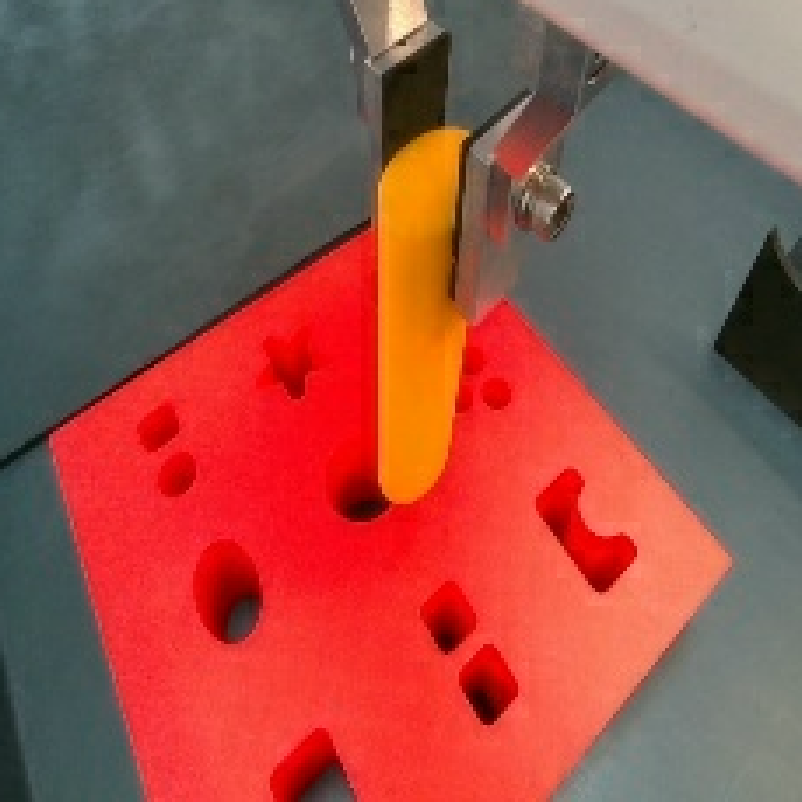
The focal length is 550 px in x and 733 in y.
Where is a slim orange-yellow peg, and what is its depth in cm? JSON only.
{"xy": [411, 264], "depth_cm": 13.2}
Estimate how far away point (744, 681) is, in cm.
25.7
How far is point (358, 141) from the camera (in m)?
0.403
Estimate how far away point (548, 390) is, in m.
0.278
